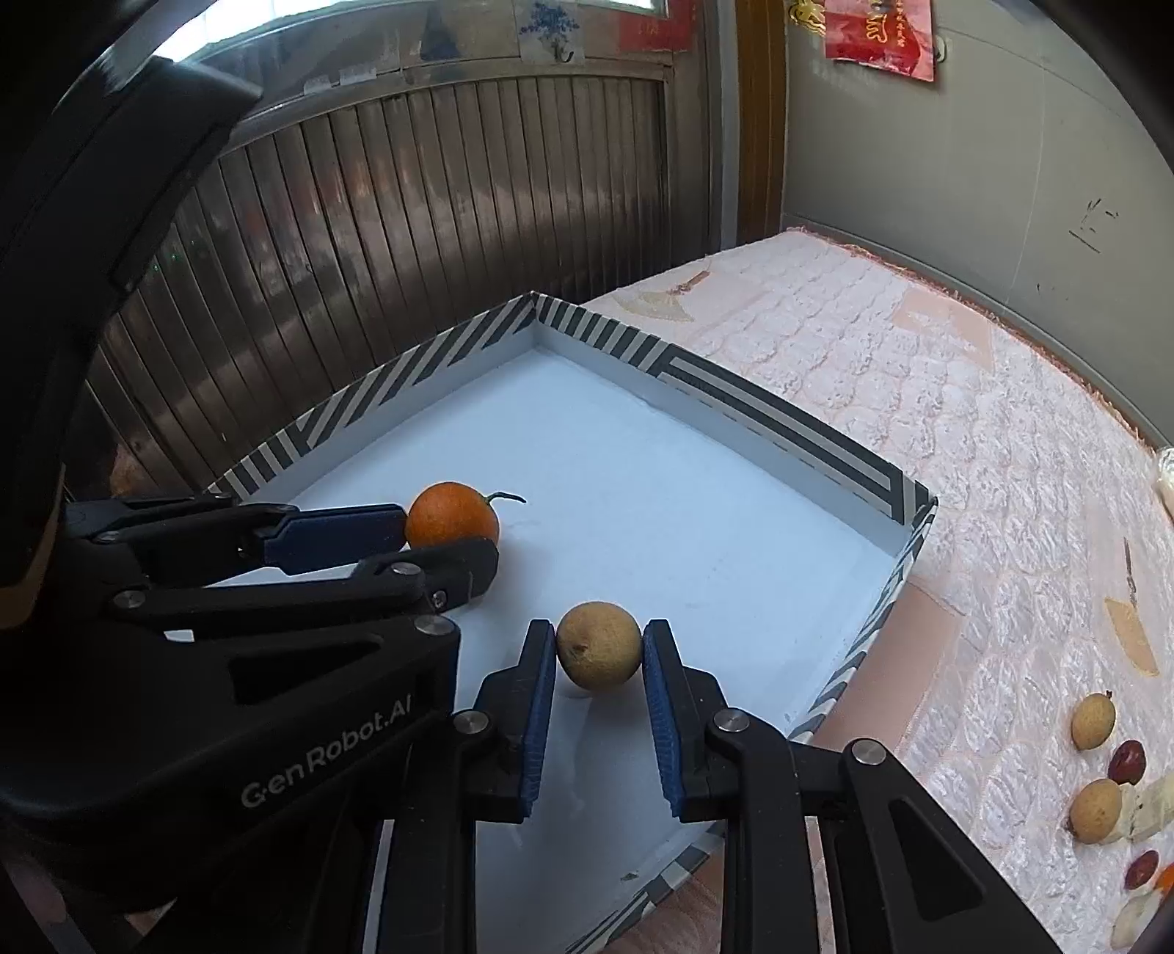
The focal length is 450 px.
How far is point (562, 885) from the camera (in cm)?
9.4
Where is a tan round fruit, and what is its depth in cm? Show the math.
Location: (596, 641)
Edges: (598, 602), (598, 690)
Apparent span = 690 - 602 = 88 px
Actual span ≈ 2.3 cm
Distance = focal length * actual span / apparent span = 450 * 2.3 / 88 = 11.8 cm
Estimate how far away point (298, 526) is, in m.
0.11
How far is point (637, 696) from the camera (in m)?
0.13
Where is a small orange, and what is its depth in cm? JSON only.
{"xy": [450, 511], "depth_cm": 13.9}
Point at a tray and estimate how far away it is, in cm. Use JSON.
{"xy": [682, 494], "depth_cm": 17.5}
